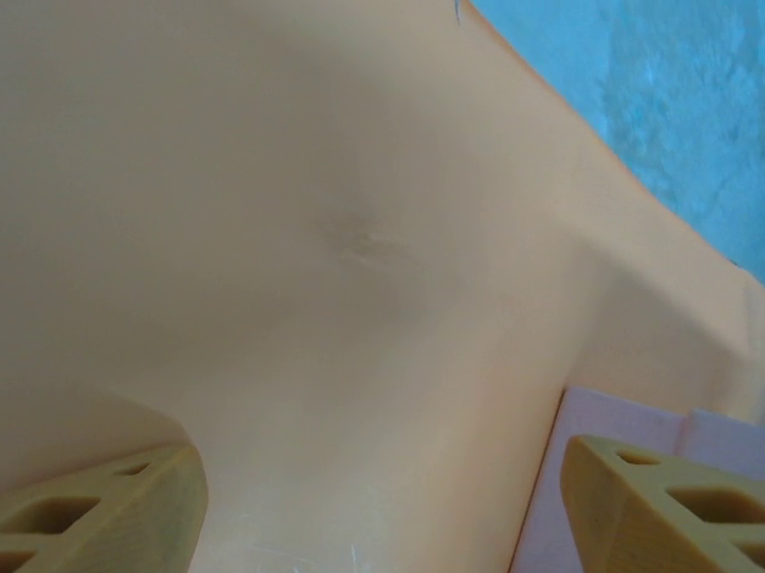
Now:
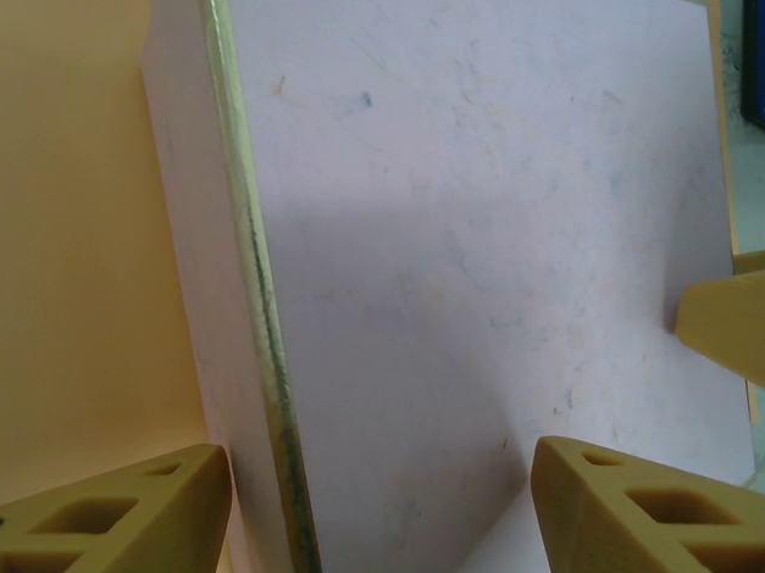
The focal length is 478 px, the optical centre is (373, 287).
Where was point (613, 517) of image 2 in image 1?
on the gripper
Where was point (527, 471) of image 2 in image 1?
moved
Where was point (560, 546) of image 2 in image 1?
on the gripper
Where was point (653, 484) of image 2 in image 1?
on the gripper
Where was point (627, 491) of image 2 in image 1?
on the gripper
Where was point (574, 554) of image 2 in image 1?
on the gripper
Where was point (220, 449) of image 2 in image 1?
on the gripper
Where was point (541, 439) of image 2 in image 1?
on the gripper
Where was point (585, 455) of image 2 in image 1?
on the gripper
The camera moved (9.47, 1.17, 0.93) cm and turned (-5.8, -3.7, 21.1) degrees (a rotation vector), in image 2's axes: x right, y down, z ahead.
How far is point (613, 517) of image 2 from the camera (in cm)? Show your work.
Match in image 1: it moves with the camera, so can't triangulate
Depth by eye ≈ 6.4 cm
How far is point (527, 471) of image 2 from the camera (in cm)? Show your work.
Match in image 1: it moved, so can't triangulate
Depth by eye ≈ 9.5 cm
